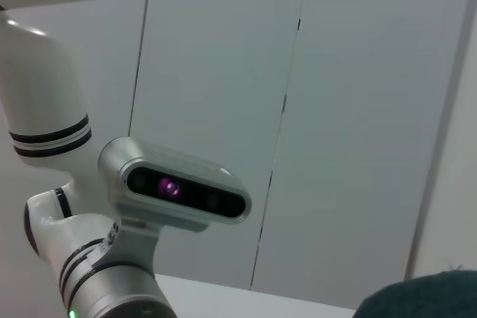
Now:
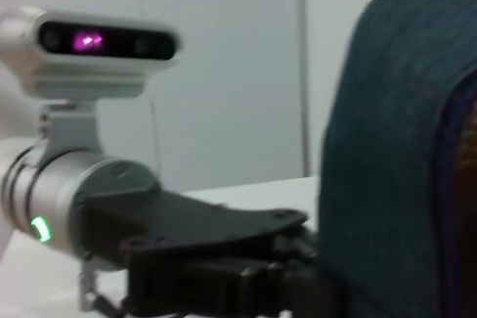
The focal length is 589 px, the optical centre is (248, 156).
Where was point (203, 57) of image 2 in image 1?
[333, 150]
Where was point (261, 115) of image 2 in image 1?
[374, 222]
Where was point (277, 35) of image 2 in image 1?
[412, 149]
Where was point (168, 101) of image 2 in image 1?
[287, 181]
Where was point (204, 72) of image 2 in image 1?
[329, 164]
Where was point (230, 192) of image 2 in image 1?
[320, 306]
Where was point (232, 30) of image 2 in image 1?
[368, 132]
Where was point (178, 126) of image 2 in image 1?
[289, 208]
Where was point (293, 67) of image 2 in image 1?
[420, 184]
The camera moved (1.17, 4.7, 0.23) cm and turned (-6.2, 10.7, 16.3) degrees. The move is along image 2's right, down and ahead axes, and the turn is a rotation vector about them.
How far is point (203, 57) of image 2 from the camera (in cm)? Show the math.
In image 1: (333, 150)
Lens distortion: small
Corrected for the turn = (333, 150) rotated by (6.2, -10.7, -16.3) degrees = (210, 79)
Parallax in y = 79 − 57 = 22 px
Pixels from centre = 79 − 156 = -77 px
Depth = (focal length × move down − pixels from centre × move ahead) ÷ parallax = (589 × 4.7 − (-77) × 0.23) ÷ 22 = (2768.3 − (-17.71)) ÷ 22 = 2786.01 ÷ 22 = 126.6 cm
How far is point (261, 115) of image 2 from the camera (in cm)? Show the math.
In image 1: (374, 222)
Lens distortion: small
Corrected for the turn = (374, 222) rotated by (6.2, -10.7, -16.3) degrees = (267, 136)
Parallax in y = 136 − 115 = 21 px
Pixels from centre = 136 − 156 = -20 px
Depth = (focal length × move down − pixels from centre × move ahead) ÷ parallax = (589 × 4.7 − (-20) × 0.23) ÷ 21 = (2768.3 − (-4.6)) ÷ 21 = 2772.9 ÷ 21 = 132.0 cm
